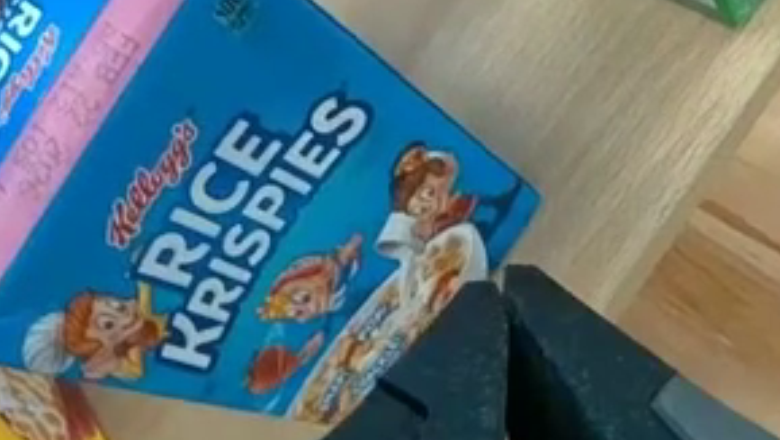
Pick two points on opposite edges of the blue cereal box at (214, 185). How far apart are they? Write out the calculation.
Real span ≈ 7.1 cm
Edges: (67, 377), (337, 26)
Apparent span = √((337 − 67)² + (377 − 26)²) = 443 px
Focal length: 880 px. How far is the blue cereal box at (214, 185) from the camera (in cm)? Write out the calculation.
Distance = focal length × real span ÷ apparent span = 880 × 7.1 ÷ 443 = 14.1 cm
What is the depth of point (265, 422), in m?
0.24
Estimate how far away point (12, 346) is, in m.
0.13
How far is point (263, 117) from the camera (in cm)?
14.4
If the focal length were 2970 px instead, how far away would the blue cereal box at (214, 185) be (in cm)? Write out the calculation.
Distance = focal length × real span ÷ apparent span = 2970 × 7.1 ÷ 443 = 47.6 cm
